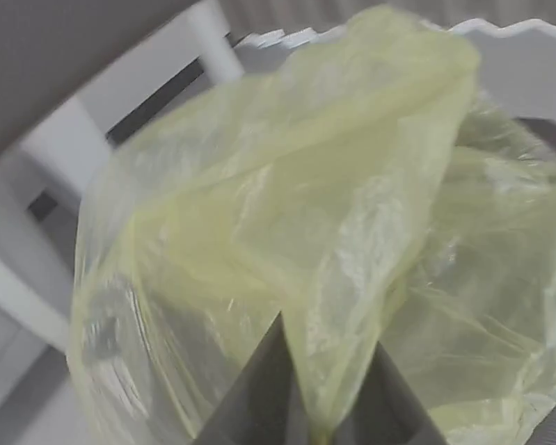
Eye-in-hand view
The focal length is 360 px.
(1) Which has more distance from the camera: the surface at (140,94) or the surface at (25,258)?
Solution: The surface at (140,94).
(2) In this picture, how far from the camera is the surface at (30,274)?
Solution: 69.7 cm.
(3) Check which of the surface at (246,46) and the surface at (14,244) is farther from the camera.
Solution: The surface at (246,46).
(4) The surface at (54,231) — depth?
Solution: 131.3 cm.
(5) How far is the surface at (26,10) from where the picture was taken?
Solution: 21.5 cm.
